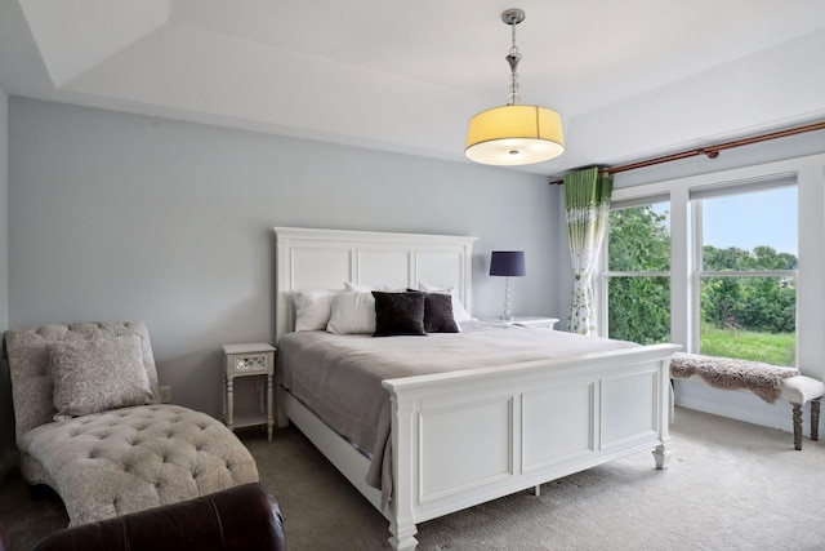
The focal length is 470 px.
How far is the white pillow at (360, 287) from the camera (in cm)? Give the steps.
Opposite edges: (344, 283), (373, 289)
Actual size: about 25.3 cm
Size in the image = sqrt((373 - 344)^2 + (289 - 283)^2) = 30 px
Depth = focal length * actual size / size in the image = 470 * 25.3 / 30 = 396.4 cm
